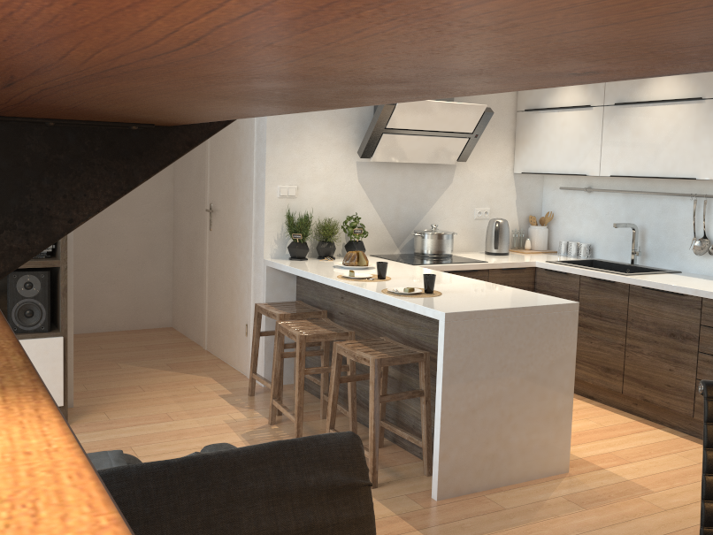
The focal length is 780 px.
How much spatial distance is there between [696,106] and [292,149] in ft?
8.15

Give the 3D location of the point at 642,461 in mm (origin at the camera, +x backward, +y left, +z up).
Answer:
(-4128, -1475, -998)

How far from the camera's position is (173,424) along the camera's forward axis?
14.5 ft

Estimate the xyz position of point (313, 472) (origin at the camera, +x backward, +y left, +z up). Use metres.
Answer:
(-1.38, 0.08, -0.36)

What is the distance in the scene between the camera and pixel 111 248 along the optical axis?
6.58 metres

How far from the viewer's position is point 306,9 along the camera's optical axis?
0.22 m

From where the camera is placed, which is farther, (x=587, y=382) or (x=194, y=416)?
(x=587, y=382)

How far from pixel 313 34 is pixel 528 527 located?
11.0ft

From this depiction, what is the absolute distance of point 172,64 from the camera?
352mm

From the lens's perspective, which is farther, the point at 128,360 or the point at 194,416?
the point at 128,360

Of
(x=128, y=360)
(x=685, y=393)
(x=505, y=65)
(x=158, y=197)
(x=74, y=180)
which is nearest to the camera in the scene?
(x=505, y=65)

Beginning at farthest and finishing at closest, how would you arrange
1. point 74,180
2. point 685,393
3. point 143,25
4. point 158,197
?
point 158,197, point 685,393, point 74,180, point 143,25

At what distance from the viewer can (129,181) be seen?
97 centimetres

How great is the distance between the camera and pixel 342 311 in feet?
15.4

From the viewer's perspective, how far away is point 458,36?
256 millimetres

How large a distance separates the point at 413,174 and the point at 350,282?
5.44ft

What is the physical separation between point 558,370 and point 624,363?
128 cm

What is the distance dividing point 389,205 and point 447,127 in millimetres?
673

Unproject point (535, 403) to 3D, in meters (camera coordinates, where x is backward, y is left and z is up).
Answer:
(-3.76, -0.85, -0.64)

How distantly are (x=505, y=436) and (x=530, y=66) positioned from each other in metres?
3.53

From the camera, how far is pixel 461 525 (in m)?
3.31

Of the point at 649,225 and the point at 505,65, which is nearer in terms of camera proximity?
the point at 505,65

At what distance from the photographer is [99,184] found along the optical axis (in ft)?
3.13
